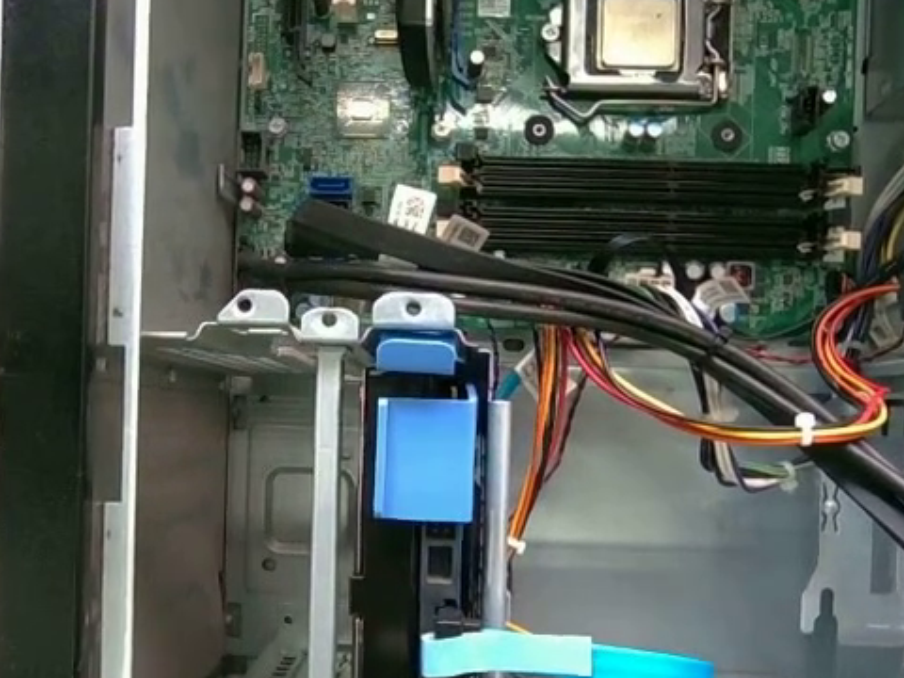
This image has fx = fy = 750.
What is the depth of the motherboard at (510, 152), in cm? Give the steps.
Real span ≈ 24.3 cm
Edge pixels: (242, 152), (852, 152)
Span in pixels = 852 − 242 = 610 px
Depth = focal length × real span ÷ span in pixels = 750 × 24.3 ÷ 610 = 29.9 cm
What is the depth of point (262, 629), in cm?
31.4
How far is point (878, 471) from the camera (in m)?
0.209
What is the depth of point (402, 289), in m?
0.231
